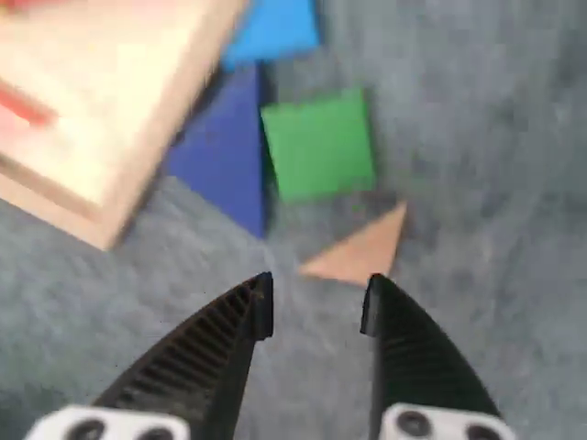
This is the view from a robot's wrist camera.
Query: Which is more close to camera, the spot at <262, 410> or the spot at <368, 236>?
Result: the spot at <368, 236>
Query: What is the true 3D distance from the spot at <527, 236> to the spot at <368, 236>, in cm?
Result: about 6.6 centimeters
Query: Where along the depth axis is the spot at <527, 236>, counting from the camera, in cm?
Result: about 16.8 centimeters
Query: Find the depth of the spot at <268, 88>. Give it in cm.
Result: about 14.9 centimeters
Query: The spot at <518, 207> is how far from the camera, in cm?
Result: about 16.4 centimeters
